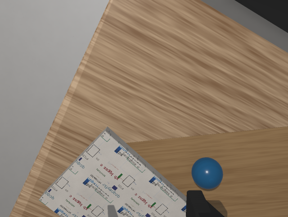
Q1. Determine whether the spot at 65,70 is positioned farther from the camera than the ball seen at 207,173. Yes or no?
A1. Yes.

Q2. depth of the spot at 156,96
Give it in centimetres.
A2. Its depth is about 29.6 centimetres.

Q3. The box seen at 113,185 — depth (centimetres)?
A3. The camera is 29.8 centimetres from the box seen at 113,185.

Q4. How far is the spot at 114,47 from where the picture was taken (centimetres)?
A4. The depth is 28.1 centimetres.

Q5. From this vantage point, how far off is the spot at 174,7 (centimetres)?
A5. Around 27.3 centimetres.

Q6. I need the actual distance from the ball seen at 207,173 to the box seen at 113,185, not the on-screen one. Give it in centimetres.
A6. Close to 12.1 centimetres.

